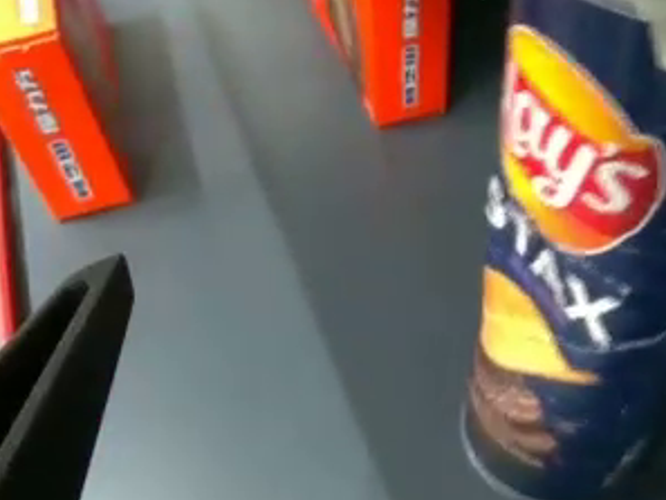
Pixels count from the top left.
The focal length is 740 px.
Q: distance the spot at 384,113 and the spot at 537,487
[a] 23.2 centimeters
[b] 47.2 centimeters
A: [a] 23.2 centimeters
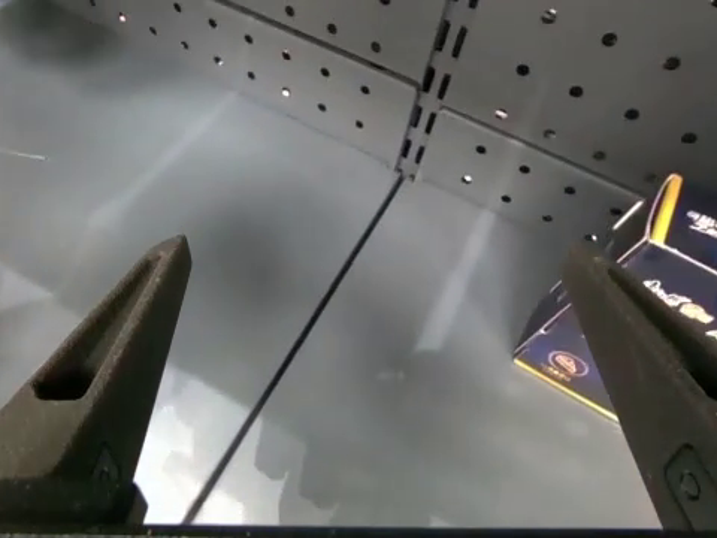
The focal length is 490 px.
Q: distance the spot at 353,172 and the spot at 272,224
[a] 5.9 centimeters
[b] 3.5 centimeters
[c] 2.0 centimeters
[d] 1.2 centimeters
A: [a] 5.9 centimeters
